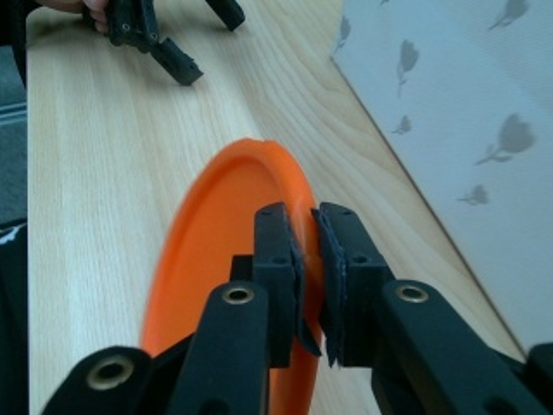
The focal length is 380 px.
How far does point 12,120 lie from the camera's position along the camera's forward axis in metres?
1.14

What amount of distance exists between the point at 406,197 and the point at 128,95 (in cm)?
24.0

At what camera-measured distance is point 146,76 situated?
13.09 inches

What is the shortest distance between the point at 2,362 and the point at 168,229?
0.16 m

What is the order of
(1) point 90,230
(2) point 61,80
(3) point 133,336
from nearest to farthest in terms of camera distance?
(3) point 133,336
(1) point 90,230
(2) point 61,80

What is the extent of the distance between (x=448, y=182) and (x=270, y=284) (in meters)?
0.19

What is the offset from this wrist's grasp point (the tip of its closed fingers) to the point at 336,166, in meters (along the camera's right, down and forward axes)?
(0.037, -0.037, 0.170)

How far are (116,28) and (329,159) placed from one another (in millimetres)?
190

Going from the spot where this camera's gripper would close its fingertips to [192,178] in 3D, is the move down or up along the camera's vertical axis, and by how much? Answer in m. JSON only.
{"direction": "up", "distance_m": 0.027}

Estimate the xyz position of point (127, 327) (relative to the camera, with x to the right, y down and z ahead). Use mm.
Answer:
(-84, 67, 209)

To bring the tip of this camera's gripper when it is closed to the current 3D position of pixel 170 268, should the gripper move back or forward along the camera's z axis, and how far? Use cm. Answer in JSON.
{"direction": "forward", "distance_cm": 10.4}

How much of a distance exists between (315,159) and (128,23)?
0.18 metres

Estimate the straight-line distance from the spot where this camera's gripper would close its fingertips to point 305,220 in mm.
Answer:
9

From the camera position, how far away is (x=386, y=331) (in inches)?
2.70

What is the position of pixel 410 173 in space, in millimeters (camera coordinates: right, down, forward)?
(96, -24, 271)

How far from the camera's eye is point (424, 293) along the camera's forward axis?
0.07m

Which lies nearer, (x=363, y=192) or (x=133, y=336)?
(x=133, y=336)

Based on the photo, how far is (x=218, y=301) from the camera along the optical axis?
0.07 metres

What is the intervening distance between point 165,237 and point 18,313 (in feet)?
0.50

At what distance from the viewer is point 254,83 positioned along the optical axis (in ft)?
1.09

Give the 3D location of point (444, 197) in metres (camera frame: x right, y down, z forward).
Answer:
(0.108, -0.006, 0.242)

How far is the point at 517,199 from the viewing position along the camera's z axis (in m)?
0.19

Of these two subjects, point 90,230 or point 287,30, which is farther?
point 287,30

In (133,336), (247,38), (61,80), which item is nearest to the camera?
(133,336)

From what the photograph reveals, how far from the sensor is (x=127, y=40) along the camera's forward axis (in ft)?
0.94

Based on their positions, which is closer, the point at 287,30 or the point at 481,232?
the point at 481,232

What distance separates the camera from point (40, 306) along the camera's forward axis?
21.4 cm
